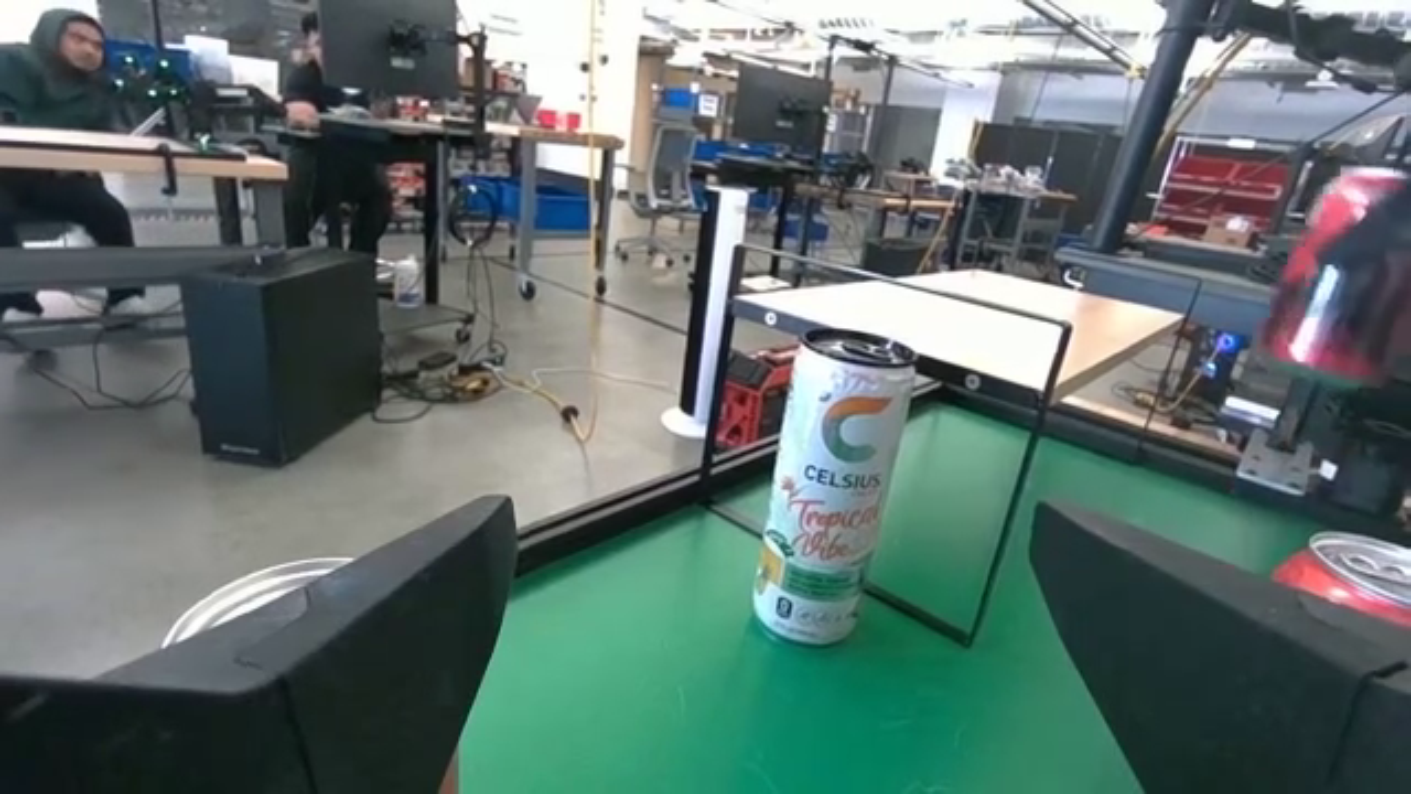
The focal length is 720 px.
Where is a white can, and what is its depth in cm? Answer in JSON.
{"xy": [854, 371], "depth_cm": 31.3}
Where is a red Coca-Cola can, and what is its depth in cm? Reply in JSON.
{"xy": [1350, 570], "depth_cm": 35.8}
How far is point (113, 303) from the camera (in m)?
2.542
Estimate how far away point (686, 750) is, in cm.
29.8
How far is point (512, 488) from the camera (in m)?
2.069
